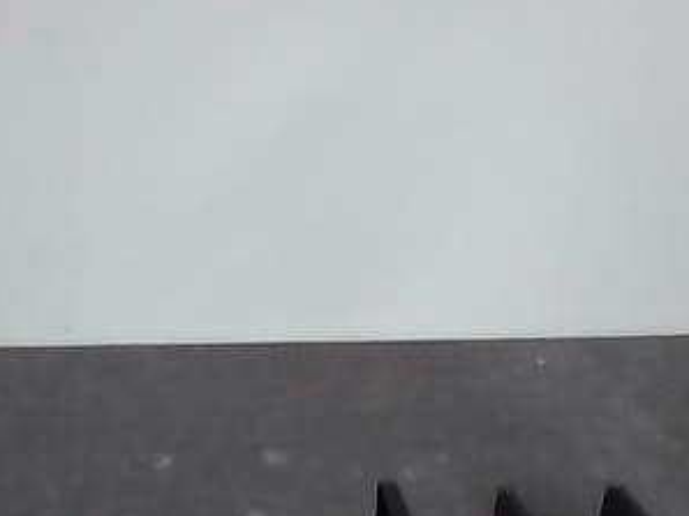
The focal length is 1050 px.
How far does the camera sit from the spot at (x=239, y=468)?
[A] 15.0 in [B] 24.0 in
B
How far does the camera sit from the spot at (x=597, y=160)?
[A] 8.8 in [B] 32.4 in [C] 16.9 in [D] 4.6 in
B
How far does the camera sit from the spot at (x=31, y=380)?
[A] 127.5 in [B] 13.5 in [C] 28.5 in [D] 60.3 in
C
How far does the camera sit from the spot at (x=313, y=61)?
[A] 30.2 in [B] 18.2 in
A
